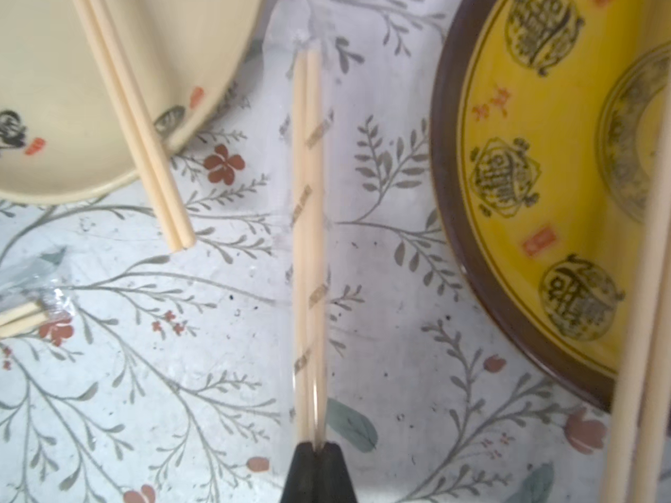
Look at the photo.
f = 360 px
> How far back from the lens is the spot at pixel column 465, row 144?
roughly 11.1 cm
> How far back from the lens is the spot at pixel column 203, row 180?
roughly 13.0 cm
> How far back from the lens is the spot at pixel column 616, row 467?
roughly 9.2 cm
